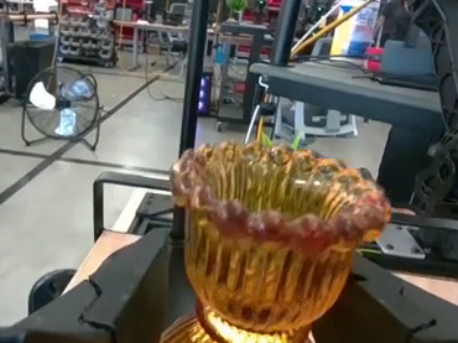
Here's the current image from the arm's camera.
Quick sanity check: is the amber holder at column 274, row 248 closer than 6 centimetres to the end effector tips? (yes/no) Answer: Yes
